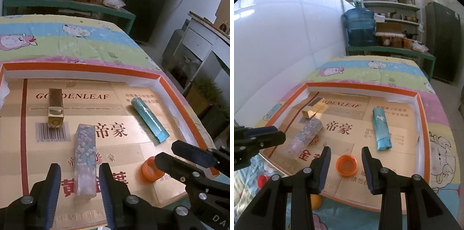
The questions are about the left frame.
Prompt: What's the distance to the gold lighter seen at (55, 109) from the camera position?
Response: 18.2 cm

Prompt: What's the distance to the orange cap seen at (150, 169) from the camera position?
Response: 19.3 cm

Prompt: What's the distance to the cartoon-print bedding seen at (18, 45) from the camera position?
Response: 30.5 cm

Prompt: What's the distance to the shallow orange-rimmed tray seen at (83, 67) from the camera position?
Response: 26.2 cm

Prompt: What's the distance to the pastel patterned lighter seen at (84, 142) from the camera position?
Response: 17.1 cm

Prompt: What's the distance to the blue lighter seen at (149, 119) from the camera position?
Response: 25.3 cm

